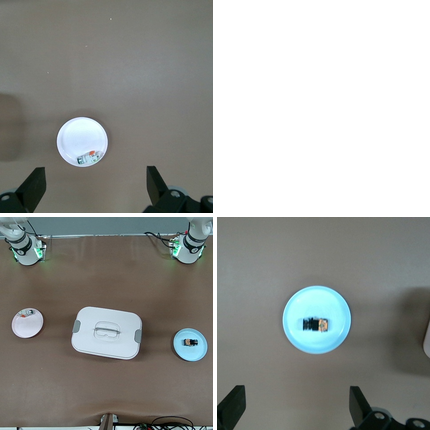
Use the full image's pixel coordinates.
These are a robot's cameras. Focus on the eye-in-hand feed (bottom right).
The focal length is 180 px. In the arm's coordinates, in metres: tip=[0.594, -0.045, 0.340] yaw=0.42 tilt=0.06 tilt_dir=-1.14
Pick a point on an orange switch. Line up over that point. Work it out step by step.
Orange switch: at (315, 325)
Going straight down, the gripper lands at: (305, 332)
Error right in the image ≈ 0.031 m
Error up in the image ≈ 0.022 m
Image right, in the arm's axes = (cos(yaw), sin(yaw)) = (cos(0.42), sin(0.42)) = (0.913, 0.408)
Image up, in the arm's axes = (-sin(yaw), cos(yaw)) = (-0.408, 0.913)
Move = error right × image right + error up × image up = 0.031 × (0.913, 0.408) + 0.022 × (-0.408, 0.913) = (0.019, 0.033) m
Goal = tip + move = (0.594, -0.045) + (0.019, 0.033) = (0.613, -0.012) m
Distance to move = √(0.019² + 0.033²) = 0.038 m
Lined up before the move (within 0.02 m)? 0.038 ≥ 0.02, so no
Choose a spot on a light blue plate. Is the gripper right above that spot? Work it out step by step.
Light blue plate: at (316, 299)
Going straight down, the gripper lands at: (305, 332)
Error right in the image ≈ 0.034 m
Error up in the image ≈ 0.092 m
Image right, in the arm's axes = (cos(yaw), sin(yaw)) = (cos(0.42), sin(0.42)) = (0.913, 0.408)
Image up, in the arm's axes = (-sin(yaw), cos(yaw)) = (-0.408, 0.913)
Move = error right × image right + error up × image up = 0.034 × (0.913, 0.408) + 0.092 × (-0.408, 0.913) = (-0.006, 0.098) m
Goal = tip + move = (0.594, -0.045) + (-0.006, 0.098) = (0.588, 0.053) m
Distance to move = √((-0.006)² + 0.098²) = 0.098 m
Lined up (within 0.02 m)? 0.098 ≥ 0.02, so no
